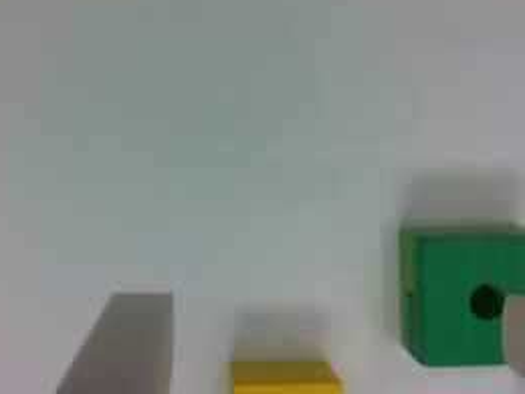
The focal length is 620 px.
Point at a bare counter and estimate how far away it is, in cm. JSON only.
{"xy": [182, 112], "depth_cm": 29.2}
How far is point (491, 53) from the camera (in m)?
0.293
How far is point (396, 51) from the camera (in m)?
0.293
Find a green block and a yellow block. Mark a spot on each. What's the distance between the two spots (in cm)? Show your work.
Green block: pixel (463, 293), depth ≈ 26.5 cm
Yellow block: pixel (285, 374), depth ≈ 27.7 cm
Difference in the image plane ≈ 8.3 cm
Depth difference = 27.7 - 26.5 = 1.2 cm
Total distance = sqrt(difference in the image plane^2 + depth difference^2) = sqrt(8.3^2 + 1.2^2) = 8.4 cm
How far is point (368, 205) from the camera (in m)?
0.294
